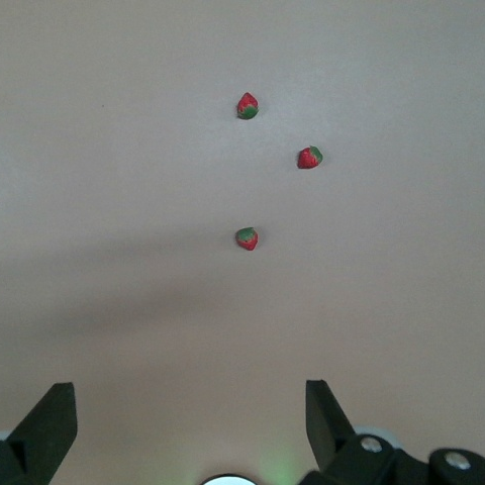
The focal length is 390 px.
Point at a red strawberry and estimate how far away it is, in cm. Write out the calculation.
Pixel: (249, 106)
Endpoints: (248, 93), (248, 118)
Size in the image = 118 - 93 = 25 px
Physical size ≈ 3.6 cm
Depth = focal length * physical size / size in the image = 390 * 3.6 / 25 = 56.2 cm
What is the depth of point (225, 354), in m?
0.670
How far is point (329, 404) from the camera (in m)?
0.126
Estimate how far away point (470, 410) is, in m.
0.685
